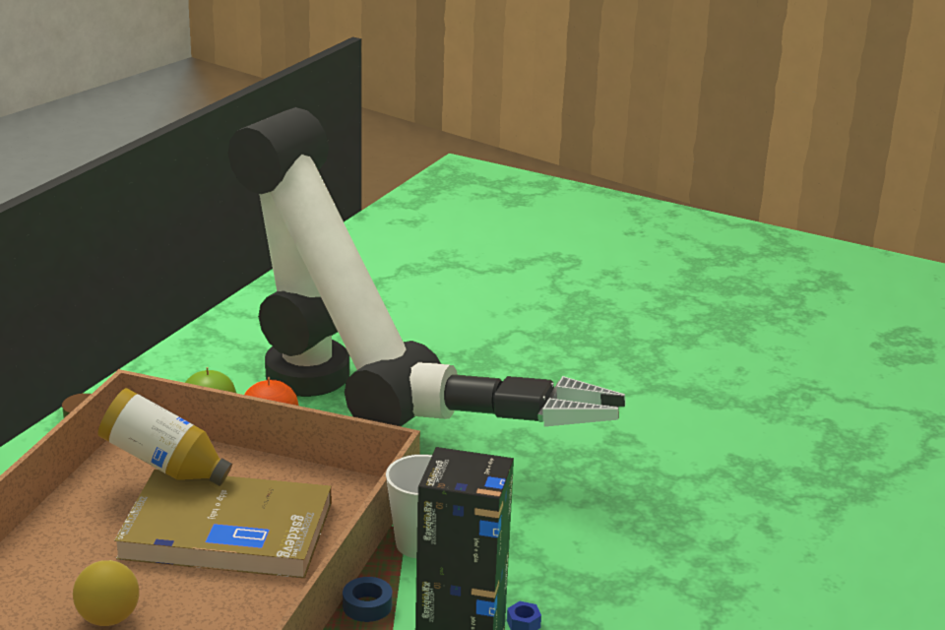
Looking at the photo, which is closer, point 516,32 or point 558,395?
point 558,395

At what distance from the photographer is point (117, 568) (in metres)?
1.549

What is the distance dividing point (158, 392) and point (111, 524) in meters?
0.212

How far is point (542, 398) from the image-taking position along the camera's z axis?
5.792ft

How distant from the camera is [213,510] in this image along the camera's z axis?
1.711 metres

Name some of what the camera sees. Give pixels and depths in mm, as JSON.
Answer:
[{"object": "nut", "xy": [524, 616], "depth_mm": 1603}, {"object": "ball", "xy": [105, 593], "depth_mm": 1530}]

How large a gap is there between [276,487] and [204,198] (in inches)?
32.95

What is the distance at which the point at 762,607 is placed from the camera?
5.359 ft

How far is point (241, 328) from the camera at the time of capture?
7.086 feet

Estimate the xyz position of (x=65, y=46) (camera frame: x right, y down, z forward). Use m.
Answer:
(-1.503, -0.991, 5.605)

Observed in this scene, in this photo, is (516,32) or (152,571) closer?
(152,571)

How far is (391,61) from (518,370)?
3.596 m

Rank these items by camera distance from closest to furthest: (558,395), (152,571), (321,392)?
(152,571) → (558,395) → (321,392)

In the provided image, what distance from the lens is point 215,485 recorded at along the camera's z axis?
1755mm

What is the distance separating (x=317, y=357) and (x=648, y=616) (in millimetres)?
608

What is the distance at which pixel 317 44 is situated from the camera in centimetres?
570.3

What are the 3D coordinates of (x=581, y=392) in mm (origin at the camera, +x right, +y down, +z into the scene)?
(128, 91, 1786)

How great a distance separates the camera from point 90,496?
1772 mm
